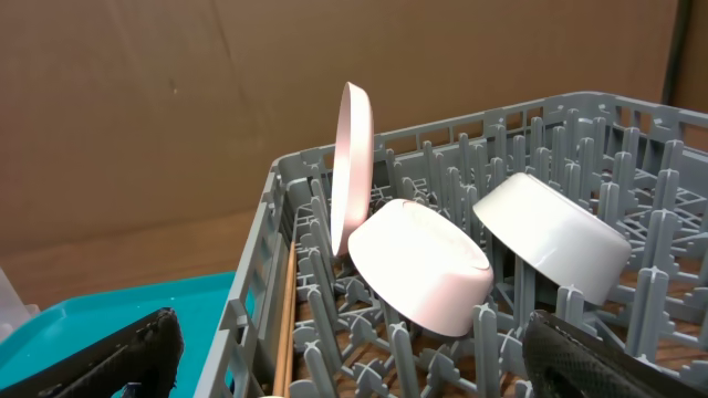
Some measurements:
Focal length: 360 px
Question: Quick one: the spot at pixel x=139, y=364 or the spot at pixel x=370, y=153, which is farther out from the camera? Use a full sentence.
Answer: Of the spot at pixel x=370, y=153 and the spot at pixel x=139, y=364, the more remote from the camera is the spot at pixel x=370, y=153.

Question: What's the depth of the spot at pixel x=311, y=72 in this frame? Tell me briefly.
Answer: The depth of the spot at pixel x=311, y=72 is 555 mm.

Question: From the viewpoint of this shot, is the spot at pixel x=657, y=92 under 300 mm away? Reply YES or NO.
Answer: NO

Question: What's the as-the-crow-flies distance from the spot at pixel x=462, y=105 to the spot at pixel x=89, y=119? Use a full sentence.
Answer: The real-world distance between the spot at pixel x=462, y=105 and the spot at pixel x=89, y=119 is approximately 609 mm.

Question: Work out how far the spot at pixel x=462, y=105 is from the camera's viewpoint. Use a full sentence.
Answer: In this image, the depth of the spot at pixel x=462, y=105 is roughly 580 mm.

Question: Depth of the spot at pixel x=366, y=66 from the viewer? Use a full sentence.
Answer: The spot at pixel x=366, y=66 appears at a camera distance of 553 mm.

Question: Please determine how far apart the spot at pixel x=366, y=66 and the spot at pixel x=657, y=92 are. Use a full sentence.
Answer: In the real scene, the spot at pixel x=366, y=66 and the spot at pixel x=657, y=92 are separated by 472 mm, point to point.

